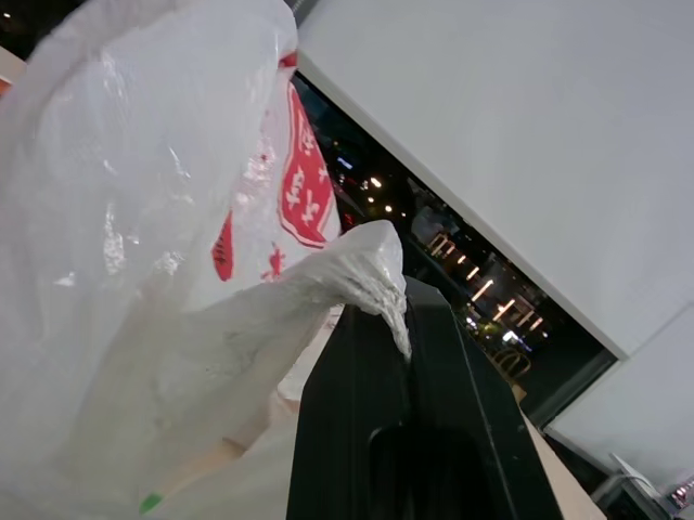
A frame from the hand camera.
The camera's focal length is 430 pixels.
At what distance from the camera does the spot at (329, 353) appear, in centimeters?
7.0 cm
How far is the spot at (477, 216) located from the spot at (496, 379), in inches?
39.2 in
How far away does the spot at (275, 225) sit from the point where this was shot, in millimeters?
224 mm
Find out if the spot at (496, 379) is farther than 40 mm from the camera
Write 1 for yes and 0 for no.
1
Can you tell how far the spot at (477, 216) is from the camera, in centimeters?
100.9 cm
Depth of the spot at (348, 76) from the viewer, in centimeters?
85.7 cm
